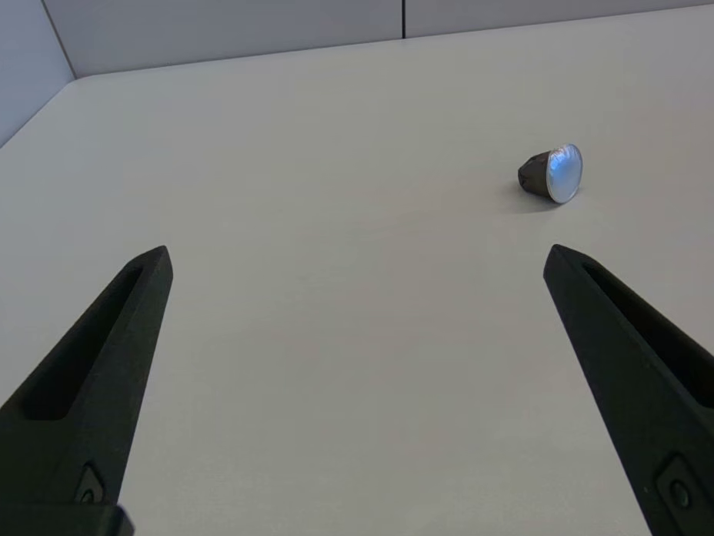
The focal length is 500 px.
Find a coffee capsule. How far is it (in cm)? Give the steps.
Pixel: (555, 174)
Endpoints: (544, 152), (562, 203)
Size in pixels = √((562 - 544)² + (203 - 152)²) = 54 px
Physical size ≈ 3.4 cm
Depth = focal length · physical size / size in pixels = 500 · 3.4 / 54 = 31.5 cm
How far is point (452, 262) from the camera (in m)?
0.278
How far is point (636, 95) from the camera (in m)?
0.409
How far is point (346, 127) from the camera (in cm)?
42.6
